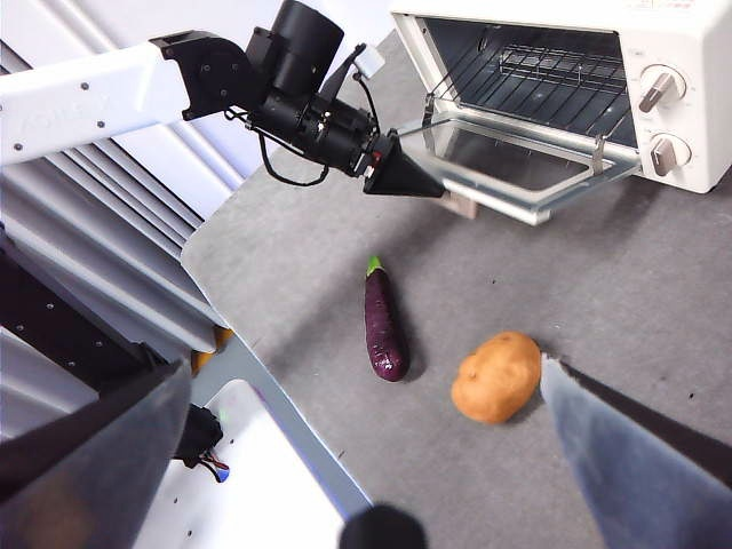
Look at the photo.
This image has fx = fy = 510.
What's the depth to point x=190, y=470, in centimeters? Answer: 61.8
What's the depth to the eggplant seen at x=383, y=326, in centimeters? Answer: 56.4
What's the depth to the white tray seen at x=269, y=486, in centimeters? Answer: 55.9
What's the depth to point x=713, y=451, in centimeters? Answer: 8.8
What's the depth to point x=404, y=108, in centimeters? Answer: 82.5
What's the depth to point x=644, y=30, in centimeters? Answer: 38.3
